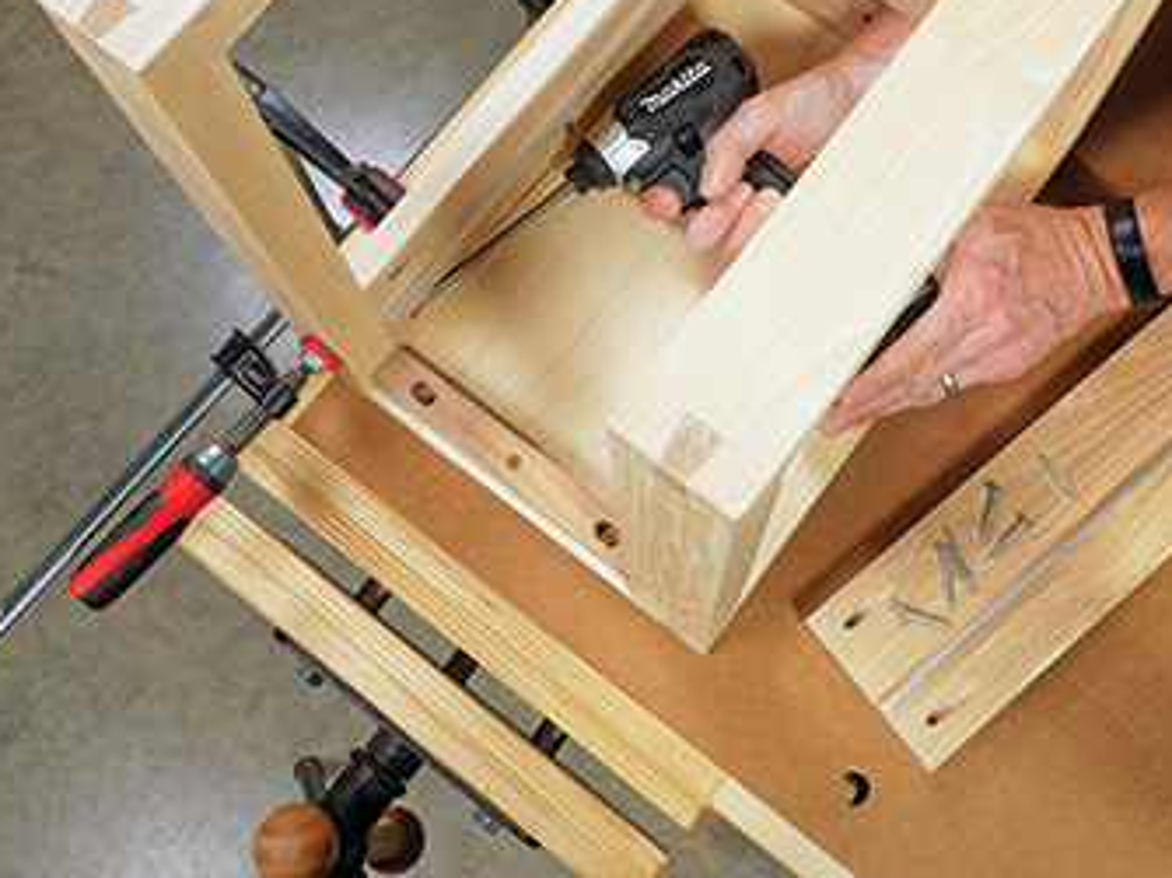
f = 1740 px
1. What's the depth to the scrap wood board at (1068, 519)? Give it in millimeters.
Around 959 mm.
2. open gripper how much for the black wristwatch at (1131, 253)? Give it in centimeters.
Around 1.6 cm.
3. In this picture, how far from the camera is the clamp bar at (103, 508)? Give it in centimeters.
Around 99.8 cm.
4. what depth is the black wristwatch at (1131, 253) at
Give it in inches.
Around 38.0 in.
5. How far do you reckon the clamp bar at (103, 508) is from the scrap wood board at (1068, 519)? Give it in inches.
Around 21.5 in.
